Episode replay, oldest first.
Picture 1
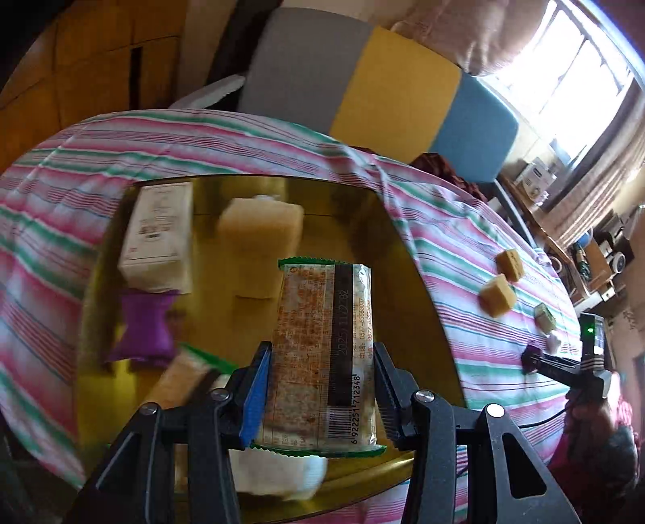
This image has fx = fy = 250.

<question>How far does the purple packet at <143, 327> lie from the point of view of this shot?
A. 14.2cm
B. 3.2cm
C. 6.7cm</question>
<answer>A</answer>
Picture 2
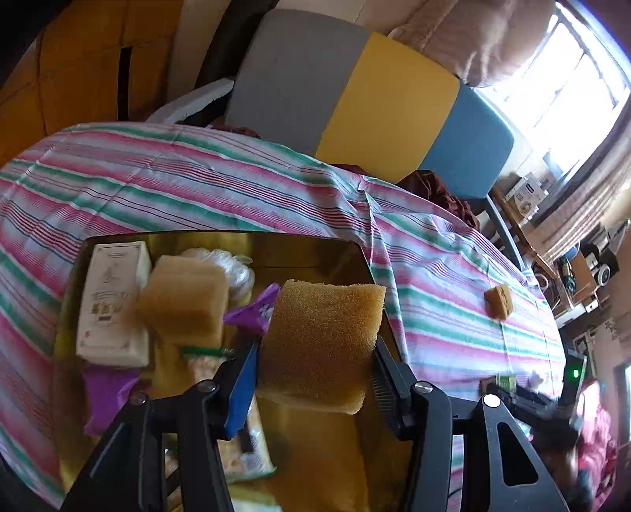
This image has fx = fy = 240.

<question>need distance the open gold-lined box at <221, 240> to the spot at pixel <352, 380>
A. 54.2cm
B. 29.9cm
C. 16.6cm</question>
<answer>C</answer>
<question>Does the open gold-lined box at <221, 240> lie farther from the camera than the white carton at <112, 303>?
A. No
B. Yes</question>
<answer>B</answer>
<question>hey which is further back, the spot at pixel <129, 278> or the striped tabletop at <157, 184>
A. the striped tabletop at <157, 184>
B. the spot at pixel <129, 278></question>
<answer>A</answer>
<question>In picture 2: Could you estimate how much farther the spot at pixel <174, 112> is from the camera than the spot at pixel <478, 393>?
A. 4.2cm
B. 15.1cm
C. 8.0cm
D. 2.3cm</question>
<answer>B</answer>
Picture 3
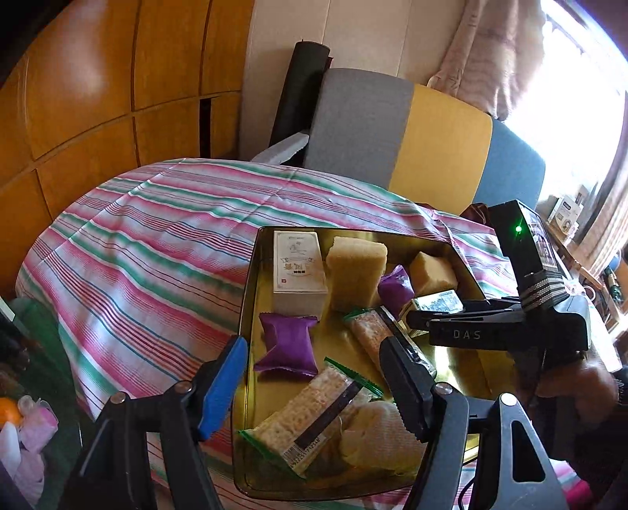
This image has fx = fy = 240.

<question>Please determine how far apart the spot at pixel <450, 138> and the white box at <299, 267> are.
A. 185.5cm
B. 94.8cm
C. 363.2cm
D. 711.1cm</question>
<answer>B</answer>
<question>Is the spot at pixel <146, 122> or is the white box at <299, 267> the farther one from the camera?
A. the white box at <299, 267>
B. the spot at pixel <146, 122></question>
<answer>B</answer>
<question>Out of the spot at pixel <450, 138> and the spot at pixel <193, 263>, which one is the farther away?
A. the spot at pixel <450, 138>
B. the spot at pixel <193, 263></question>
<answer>A</answer>
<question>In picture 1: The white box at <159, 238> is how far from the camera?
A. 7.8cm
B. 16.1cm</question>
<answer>B</answer>
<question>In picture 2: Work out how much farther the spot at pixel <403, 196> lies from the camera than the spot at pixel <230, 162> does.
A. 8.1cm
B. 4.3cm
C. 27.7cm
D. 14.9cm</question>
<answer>D</answer>
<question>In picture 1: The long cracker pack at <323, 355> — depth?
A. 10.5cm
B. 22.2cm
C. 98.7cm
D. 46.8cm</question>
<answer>A</answer>
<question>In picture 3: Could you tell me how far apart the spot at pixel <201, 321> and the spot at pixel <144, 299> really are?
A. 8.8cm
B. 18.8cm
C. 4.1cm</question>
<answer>A</answer>
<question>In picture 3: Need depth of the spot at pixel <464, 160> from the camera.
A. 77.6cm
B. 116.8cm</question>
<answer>A</answer>
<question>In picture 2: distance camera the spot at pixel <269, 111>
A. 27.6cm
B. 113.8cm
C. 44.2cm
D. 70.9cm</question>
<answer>D</answer>
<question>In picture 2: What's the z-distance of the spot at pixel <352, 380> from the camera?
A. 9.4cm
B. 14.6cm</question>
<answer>A</answer>
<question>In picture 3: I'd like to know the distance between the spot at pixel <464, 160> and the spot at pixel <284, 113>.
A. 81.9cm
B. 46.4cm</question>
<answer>A</answer>
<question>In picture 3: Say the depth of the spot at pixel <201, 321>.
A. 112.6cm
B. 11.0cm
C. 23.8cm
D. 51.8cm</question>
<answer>C</answer>
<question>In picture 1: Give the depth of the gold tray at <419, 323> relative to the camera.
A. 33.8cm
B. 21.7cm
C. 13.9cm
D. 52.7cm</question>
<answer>B</answer>
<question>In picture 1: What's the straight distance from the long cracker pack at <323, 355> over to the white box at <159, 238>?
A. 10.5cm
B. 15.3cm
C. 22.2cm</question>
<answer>B</answer>
